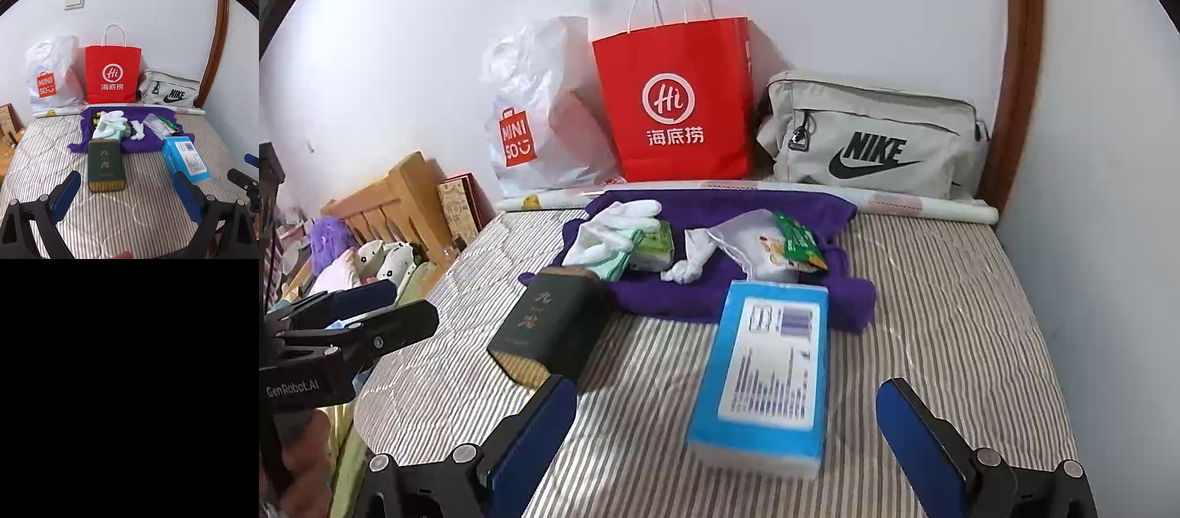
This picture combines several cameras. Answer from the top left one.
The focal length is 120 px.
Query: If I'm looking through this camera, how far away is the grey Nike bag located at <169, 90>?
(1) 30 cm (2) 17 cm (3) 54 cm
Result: 3
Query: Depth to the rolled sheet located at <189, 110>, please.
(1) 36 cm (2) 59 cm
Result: 2
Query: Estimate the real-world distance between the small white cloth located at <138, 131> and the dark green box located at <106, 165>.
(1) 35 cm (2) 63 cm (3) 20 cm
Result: 3
